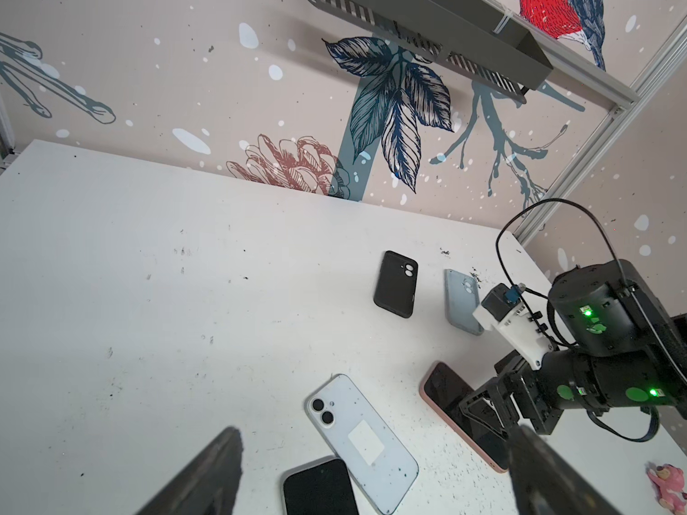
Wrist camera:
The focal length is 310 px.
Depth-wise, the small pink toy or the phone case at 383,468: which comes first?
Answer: phone case
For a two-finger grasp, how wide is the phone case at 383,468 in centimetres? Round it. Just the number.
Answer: 7
